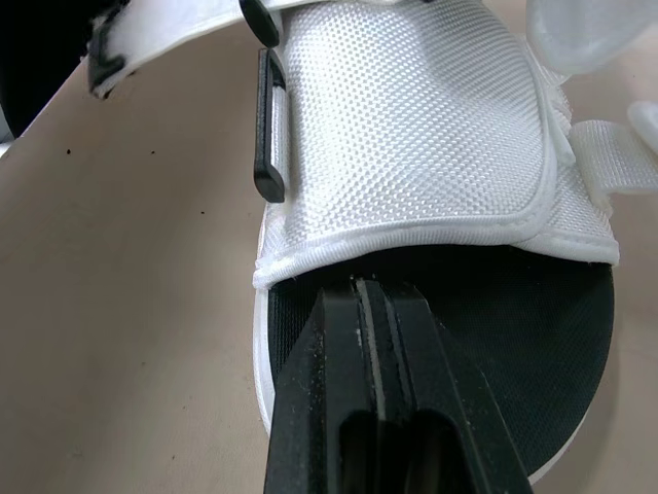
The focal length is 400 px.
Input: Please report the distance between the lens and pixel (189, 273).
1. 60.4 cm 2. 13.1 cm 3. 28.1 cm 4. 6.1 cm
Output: 2
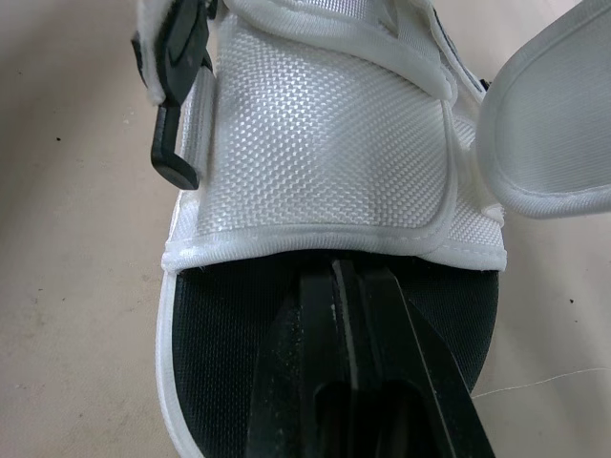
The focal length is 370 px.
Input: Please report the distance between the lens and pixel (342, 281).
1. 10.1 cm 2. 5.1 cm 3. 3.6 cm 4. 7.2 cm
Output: 4
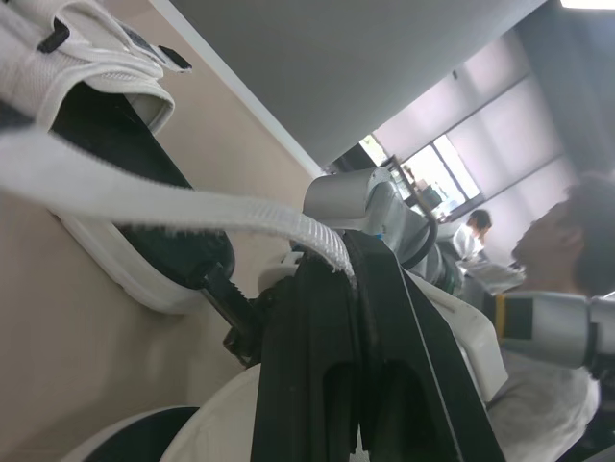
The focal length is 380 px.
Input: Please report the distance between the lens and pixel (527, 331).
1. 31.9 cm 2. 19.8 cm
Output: 1
